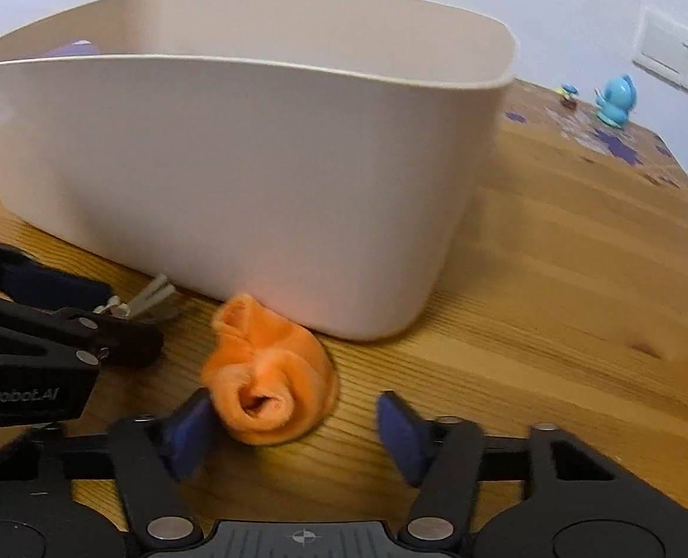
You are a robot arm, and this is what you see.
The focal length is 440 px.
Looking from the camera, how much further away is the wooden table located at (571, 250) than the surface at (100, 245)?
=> ~6.8 centimetres
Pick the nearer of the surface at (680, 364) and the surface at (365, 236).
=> the surface at (365, 236)
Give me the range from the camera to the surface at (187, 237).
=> ~16.0 centimetres
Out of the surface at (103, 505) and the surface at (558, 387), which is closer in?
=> the surface at (103, 505)
